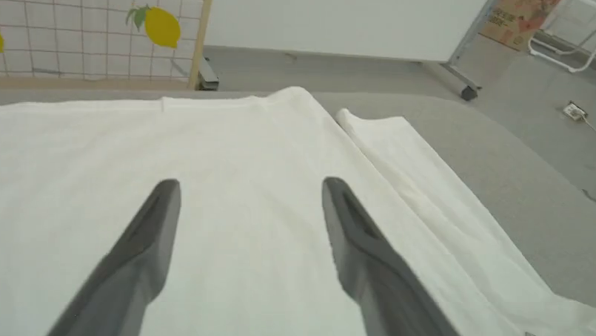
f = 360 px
1. I need to know: is the garment near (x=59, y=208) over 15 inches from the camera?
no
2. How far off is pixel (x=333, y=311) from whoever took this picture (inches)?
It's 8.6 inches away.
3. Estimate the distance from the camera to pixel (x=567, y=52). In inches, please.
It's roughly 114.5 inches from the lens.
